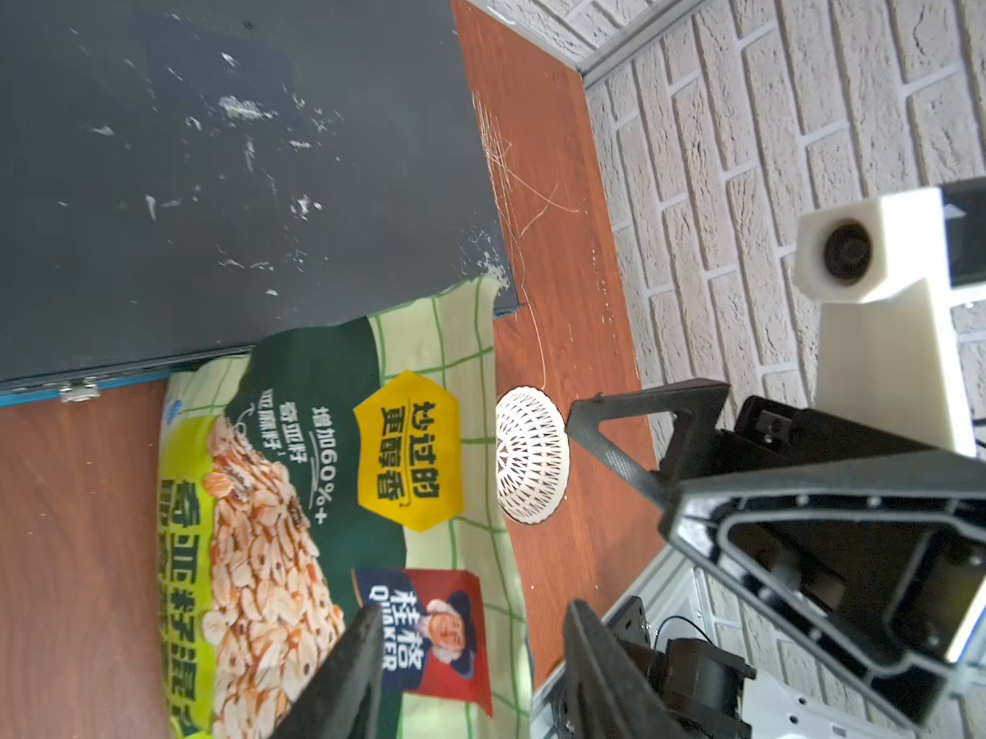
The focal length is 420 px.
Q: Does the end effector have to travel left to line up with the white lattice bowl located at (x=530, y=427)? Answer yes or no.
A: No
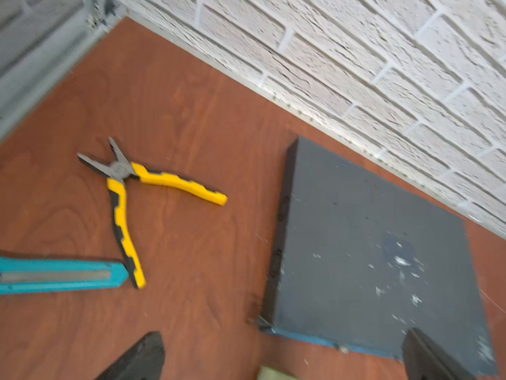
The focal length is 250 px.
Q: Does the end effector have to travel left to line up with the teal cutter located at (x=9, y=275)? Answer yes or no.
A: Yes
